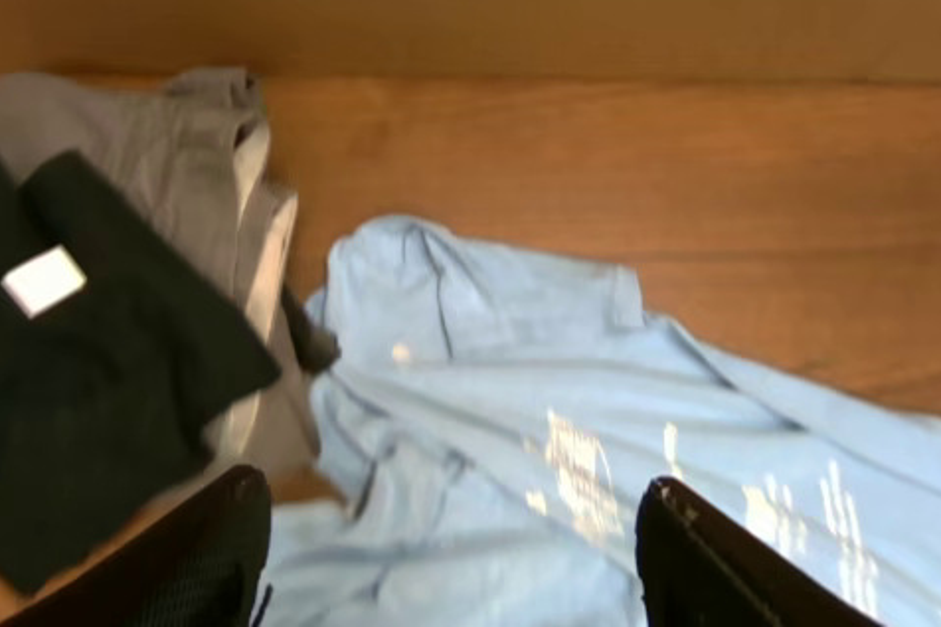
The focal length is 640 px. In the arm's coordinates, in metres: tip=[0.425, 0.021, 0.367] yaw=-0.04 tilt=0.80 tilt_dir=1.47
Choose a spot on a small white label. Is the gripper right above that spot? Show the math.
Small white label: at (46, 279)
Where the gripper would land: (421, 499)
Offset right in the picture ≈ -0.225 m
Offset up in the picture ≈ 0.118 m
Picture right, in the arm's axes = (cos(yaw), sin(yaw)) = (cos(-0.04), sin(-0.04)) = (0.999, -0.040)
Picture up, in the arm's axes = (-sin(yaw), cos(yaw)) = (0.040, 0.999)
Move = offset right × picture right + offset up × picture up = -0.225 × (0.999, -0.040) + 0.118 × (0.040, 0.999) = (-0.220, 0.127) m
New position = tip + move = (0.425, 0.021) + (-0.220, 0.127) = (0.205, 0.148) m
Distance to move = √((-0.220)² + 0.127²) = 0.254 m
Lined up (within 0.02 m)? 0.254 ≥ 0.02, so no
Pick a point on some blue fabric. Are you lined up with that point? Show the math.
Blue fabric: at (516, 396)
Where the gripper would land: (421, 499)
Offset right in the picture ≈ 0.069 m
Offset up in the picture ≈ 0.074 m
Picture right, in the arm's axes = (cos(yaw), sin(yaw)) = (cos(-0.04), sin(-0.04)) = (0.999, -0.040)
Picture up, in the arm's axes = (-sin(yaw), cos(yaw)) = (0.040, 0.999)
Move = offset right × picture right + offset up × picture up = 0.069 × (0.999, -0.040) + 0.074 × (0.040, 0.999) = (0.072, 0.071) m
New position = tip + move = (0.425, 0.021) + (0.072, 0.071) = (0.497, 0.092) m
Distance to move = √(0.072² + 0.071²) = 0.101 m
Lined up (within 0.02 m)? 0.101 ≥ 0.02, so no
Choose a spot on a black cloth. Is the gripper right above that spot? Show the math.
Black cloth: at (42, 412)
Where the gripper would land: (421, 499)
Offset right in the picture ≈ -0.219 m
Offset up in the picture ≈ 0.043 m
Picture right, in the arm's axes = (cos(yaw), sin(yaw)) = (cos(-0.04), sin(-0.04)) = (0.999, -0.040)
Picture up, in the arm's axes = (-sin(yaw), cos(yaw)) = (0.040, 0.999)
Move = offset right × picture right + offset up × picture up = -0.219 × (0.999, -0.040) + 0.043 × (0.040, 0.999) = (-0.217, 0.052) m
New position = tip + move = (0.425, 0.021) + (-0.217, 0.052) = (0.208, 0.073) m
Distance to move = √((-0.217)² + 0.052²) = 0.223 m
Lined up (within 0.02 m)? 0.223 ≥ 0.02, so no
